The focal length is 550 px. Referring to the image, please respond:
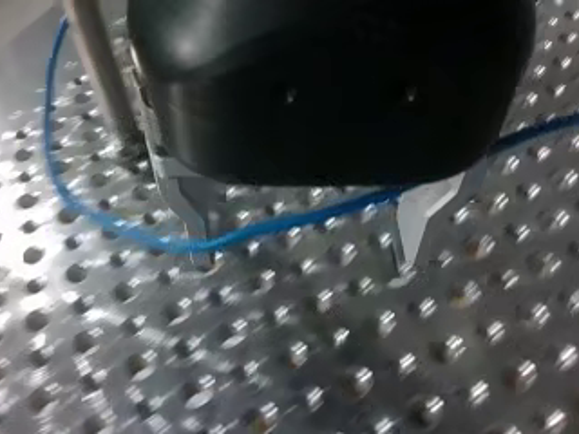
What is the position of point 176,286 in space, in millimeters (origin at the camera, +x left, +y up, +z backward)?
(38, -23, -181)

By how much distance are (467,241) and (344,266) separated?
42mm

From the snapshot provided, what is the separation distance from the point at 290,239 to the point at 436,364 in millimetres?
63

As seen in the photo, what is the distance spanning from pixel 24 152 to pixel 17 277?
0.217ft

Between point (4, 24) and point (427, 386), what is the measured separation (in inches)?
11.42

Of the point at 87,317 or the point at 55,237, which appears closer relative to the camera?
the point at 87,317

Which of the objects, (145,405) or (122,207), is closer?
(145,405)

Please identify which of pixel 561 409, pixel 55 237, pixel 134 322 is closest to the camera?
pixel 561 409

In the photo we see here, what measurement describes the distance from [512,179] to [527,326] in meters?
0.060

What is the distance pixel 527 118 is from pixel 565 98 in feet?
0.068

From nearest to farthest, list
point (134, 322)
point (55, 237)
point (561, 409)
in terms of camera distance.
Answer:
point (561, 409), point (134, 322), point (55, 237)

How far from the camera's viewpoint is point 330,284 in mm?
178

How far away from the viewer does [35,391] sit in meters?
0.159

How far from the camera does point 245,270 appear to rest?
0.184m

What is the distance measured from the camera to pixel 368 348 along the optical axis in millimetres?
163

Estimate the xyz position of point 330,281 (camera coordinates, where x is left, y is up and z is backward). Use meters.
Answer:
(-0.013, -0.021, -0.179)

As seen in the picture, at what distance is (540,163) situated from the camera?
0.207 m

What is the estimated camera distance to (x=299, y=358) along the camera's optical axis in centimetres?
16.2

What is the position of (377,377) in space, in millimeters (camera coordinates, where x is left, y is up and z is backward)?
(-25, -46, -158)

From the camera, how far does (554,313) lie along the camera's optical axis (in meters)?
0.168

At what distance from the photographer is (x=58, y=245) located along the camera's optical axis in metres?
0.196

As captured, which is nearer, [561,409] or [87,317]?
[561,409]

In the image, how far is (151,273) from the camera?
0.185m
